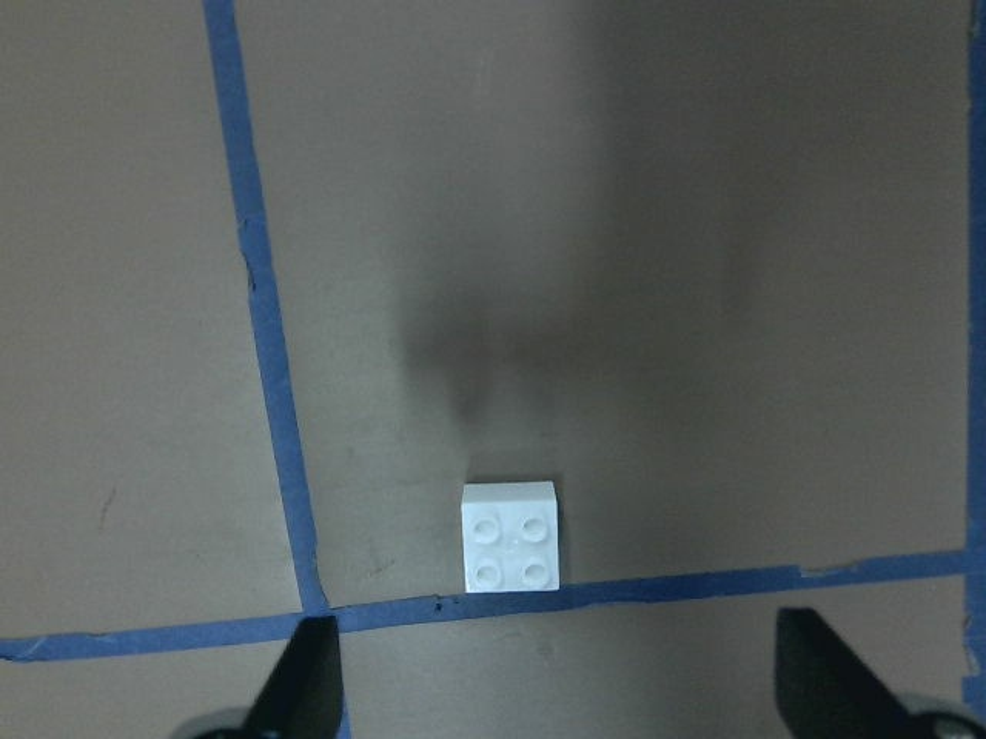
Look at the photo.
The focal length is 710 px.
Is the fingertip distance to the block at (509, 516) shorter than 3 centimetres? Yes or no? no
